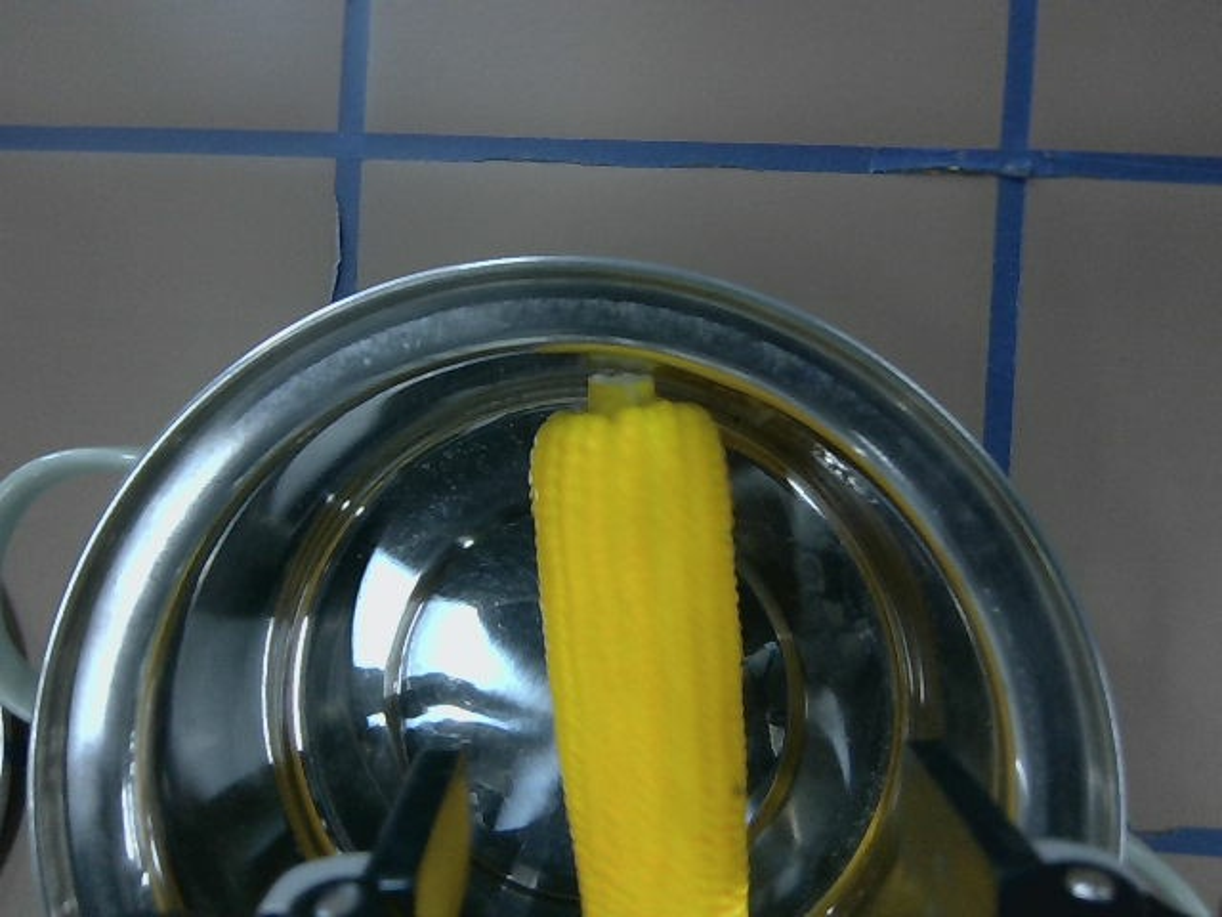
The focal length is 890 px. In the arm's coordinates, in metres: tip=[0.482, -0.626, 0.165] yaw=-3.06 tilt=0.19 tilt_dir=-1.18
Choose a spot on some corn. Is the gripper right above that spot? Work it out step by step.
Corn: pixel (642, 650)
Where the gripper would land: (680, 702)
Gap right in the image: about -0.009 m
Gap up in the image: about 0.014 m
Image right, in the arm's axes = (cos(yaw), sin(yaw)) = (cos(-3.06), sin(-3.06)) = (-0.997, -0.082)
Image up, in the arm's axes = (-sin(yaw), cos(yaw)) = (0.082, -0.997)
Move = gap right * image right + gap up * image up = -0.009 * (-0.997, -0.082) + 0.014 * (0.082, -0.997) = (0.010, -0.013) m
New position = tip + move = (0.482, -0.626) + (0.010, -0.013) = (0.492, -0.639) m
Distance to move = sqrt(0.010^2 + (-0.013)^2) = 0.016 m
Lined up (within 0.02 m)? 0.016 < 0.02, so yes
